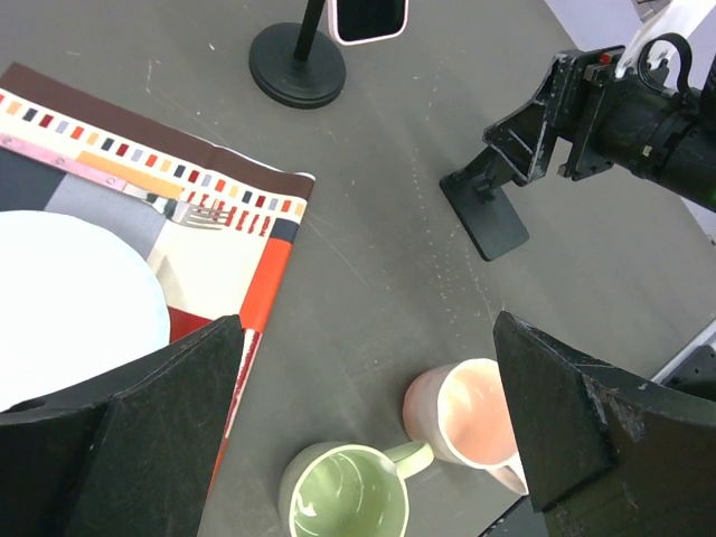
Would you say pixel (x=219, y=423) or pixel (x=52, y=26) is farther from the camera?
Pixel (x=52, y=26).
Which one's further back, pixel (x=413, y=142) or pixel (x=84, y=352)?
Pixel (x=413, y=142).
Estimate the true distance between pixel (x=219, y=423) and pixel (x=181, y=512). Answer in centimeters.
2.8 cm.
